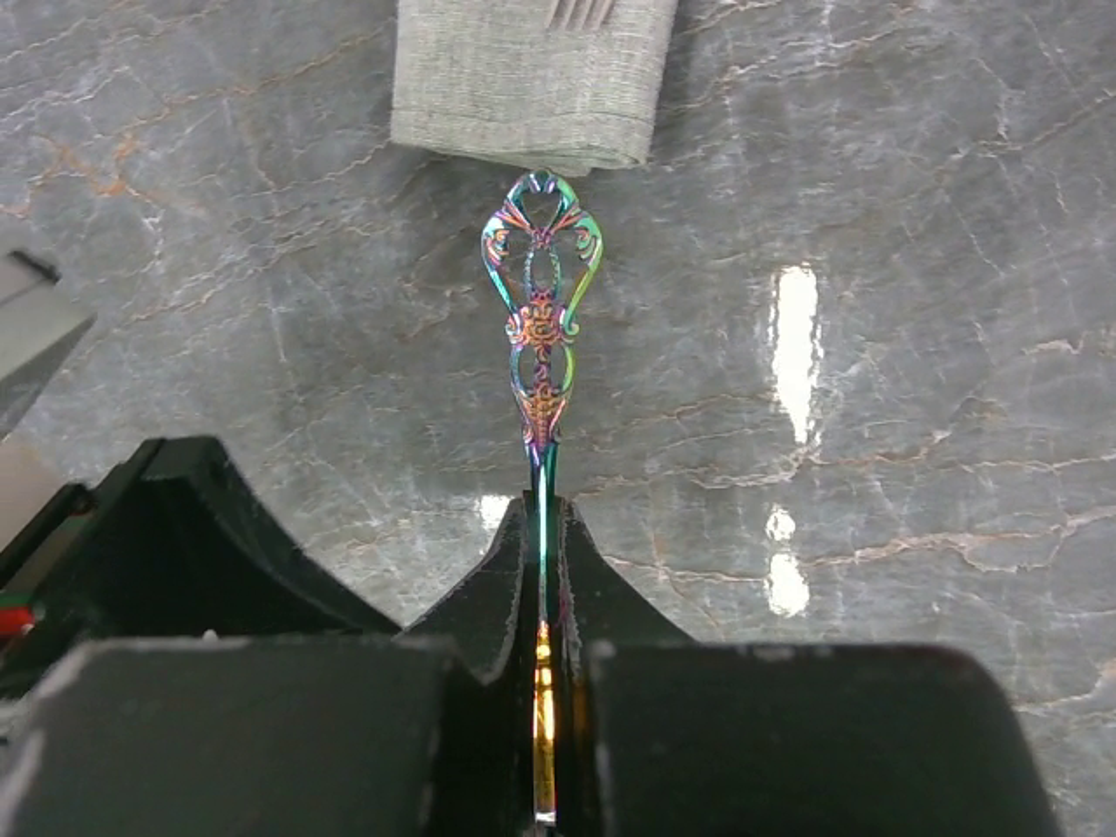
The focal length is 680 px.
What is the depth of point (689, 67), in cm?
21.5
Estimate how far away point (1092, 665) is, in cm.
24.5
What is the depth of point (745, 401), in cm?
24.3
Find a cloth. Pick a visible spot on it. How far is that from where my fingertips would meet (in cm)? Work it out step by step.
Where the fingertips would meet: at (545, 515), depth ≈ 14.9 cm
Cloth: at (494, 86), depth ≈ 20.6 cm
Forward = object depth − fingertip depth = 20.6 − 14.9 = 5.7 cm
Right of the fingertips ≈ -1.6 cm
Down from the fingertips ≈ -12.2 cm
Distance = √(forward² + right² + down²) = √(5.7² + (-1.6)² + (-12.2)²) = 13.6 cm
